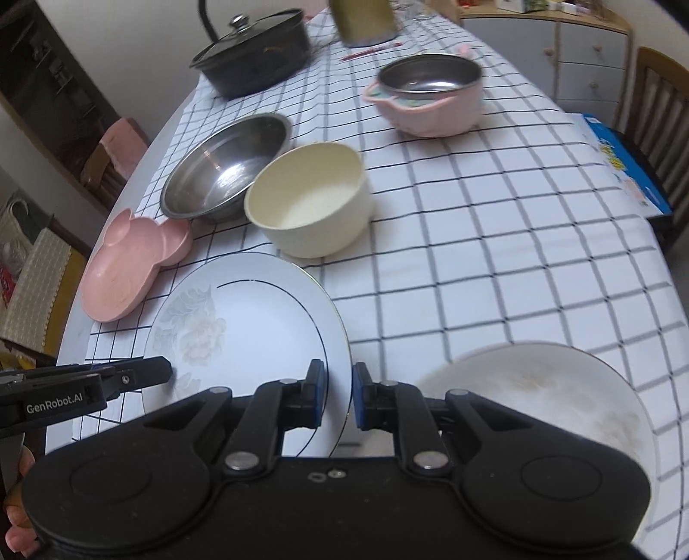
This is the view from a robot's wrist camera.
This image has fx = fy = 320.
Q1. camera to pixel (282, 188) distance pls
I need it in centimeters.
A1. 30.4 cm.

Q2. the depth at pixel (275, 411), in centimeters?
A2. 7.9 cm.

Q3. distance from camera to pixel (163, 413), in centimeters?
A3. 7.2 cm.

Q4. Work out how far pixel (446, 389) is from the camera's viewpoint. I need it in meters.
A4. 0.177 m.

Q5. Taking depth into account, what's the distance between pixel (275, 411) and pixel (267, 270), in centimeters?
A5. 10.6 cm.

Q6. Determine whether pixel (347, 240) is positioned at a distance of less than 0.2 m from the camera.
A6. No.

